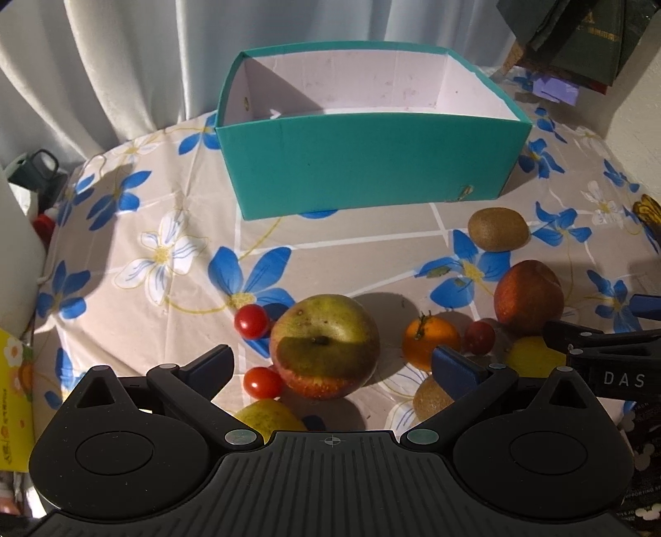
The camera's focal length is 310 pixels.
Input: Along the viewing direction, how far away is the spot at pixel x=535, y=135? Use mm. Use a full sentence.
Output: The distance from the camera to the spot at pixel x=535, y=135 is 393 mm.
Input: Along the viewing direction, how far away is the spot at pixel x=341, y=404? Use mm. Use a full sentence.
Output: The distance from the camera to the spot at pixel x=341, y=404 is 209 mm.
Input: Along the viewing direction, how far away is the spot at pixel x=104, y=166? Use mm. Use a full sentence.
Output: The distance from the camera to the spot at pixel x=104, y=166 is 361 mm.
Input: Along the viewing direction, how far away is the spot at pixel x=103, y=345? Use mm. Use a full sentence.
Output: The distance from the camera to the spot at pixel x=103, y=345 is 226 mm.
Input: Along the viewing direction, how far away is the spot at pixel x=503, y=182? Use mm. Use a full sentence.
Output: The distance from the camera to the spot at pixel x=503, y=182 is 287 mm.
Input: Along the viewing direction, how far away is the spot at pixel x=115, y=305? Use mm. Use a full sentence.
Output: The distance from the camera to the spot at pixel x=115, y=305 is 247 mm.
